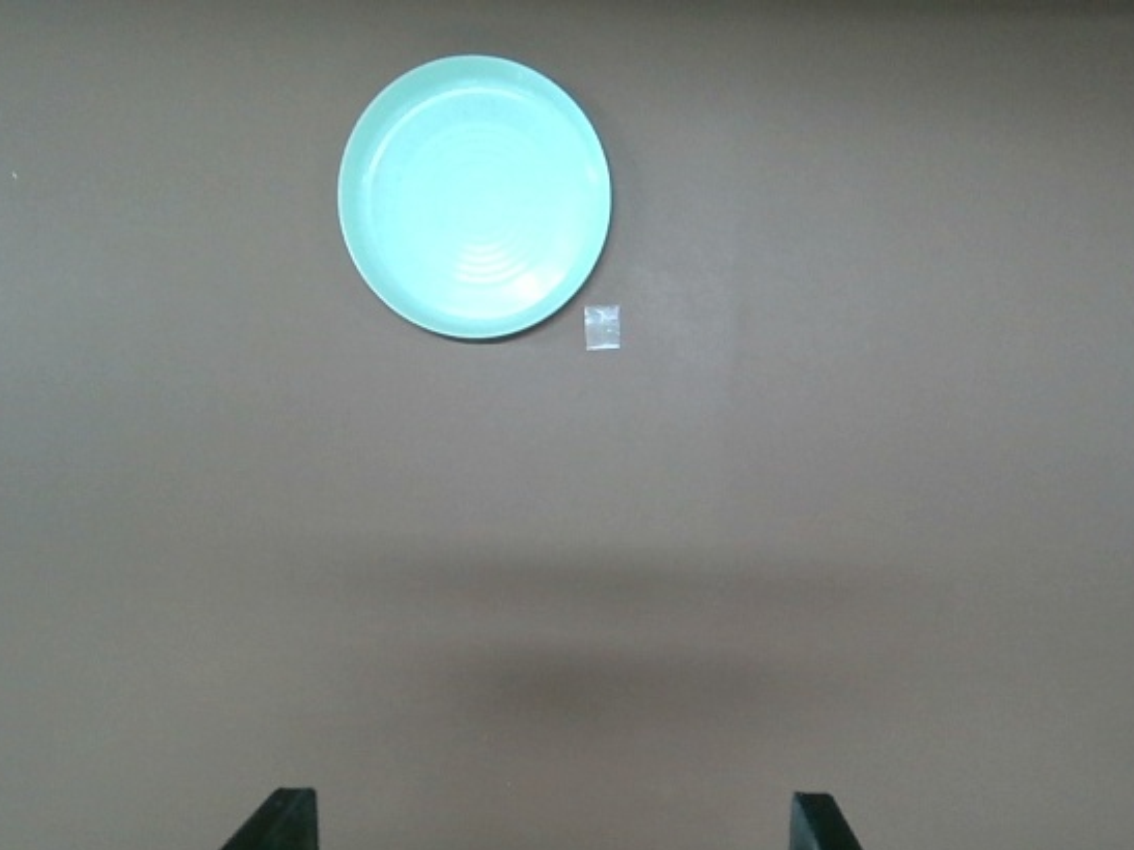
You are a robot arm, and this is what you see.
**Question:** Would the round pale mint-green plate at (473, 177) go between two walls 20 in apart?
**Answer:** yes

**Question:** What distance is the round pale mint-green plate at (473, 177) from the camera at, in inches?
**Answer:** The camera is 21.7 in from the round pale mint-green plate at (473, 177).

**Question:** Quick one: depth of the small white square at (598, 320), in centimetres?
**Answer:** 56.1 cm.

